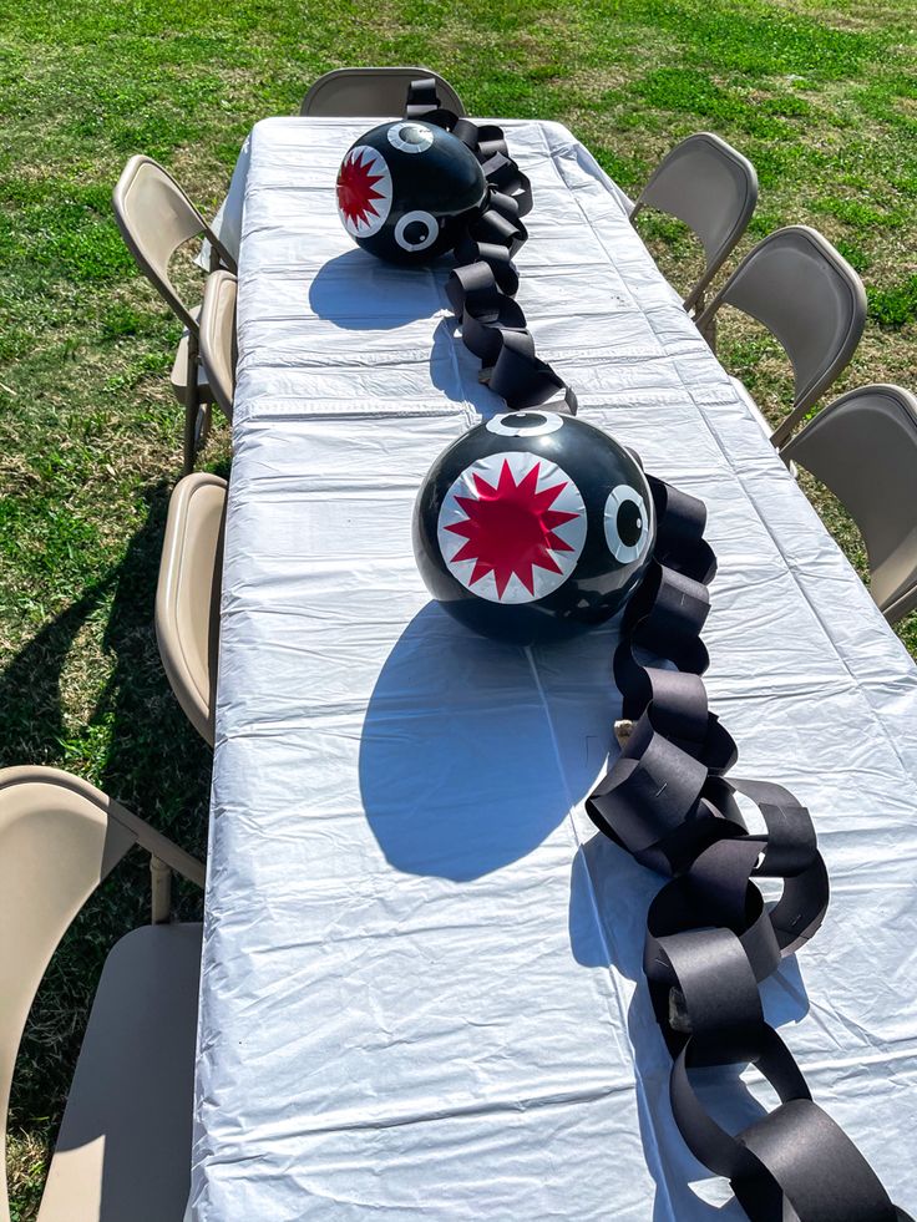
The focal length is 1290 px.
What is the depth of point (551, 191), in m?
2.324
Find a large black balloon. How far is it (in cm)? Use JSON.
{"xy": [533, 526], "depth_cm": 130.6}
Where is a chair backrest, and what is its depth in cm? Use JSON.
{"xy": [191, 596], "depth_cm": 147.4}
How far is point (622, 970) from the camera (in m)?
1.173
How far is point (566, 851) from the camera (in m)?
1.253
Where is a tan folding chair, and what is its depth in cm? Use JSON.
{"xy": [152, 253], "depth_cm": 209.4}
